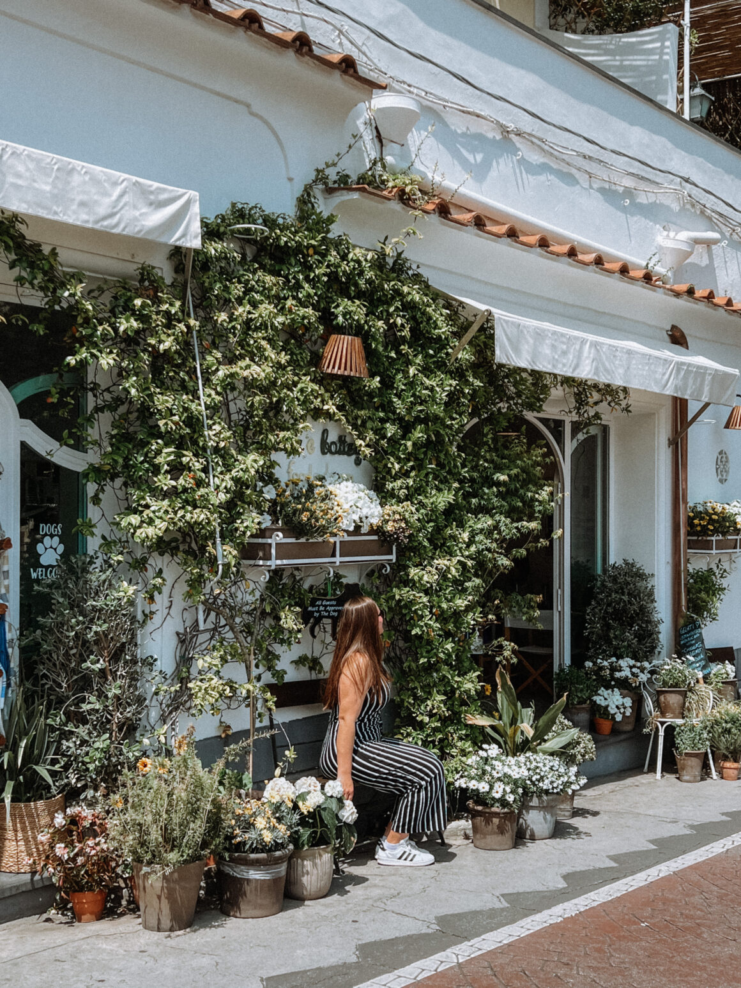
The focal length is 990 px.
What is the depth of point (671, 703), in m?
8.914
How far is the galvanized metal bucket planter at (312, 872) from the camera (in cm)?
534.4
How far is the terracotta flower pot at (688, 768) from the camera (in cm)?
846.1
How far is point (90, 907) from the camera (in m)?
4.898
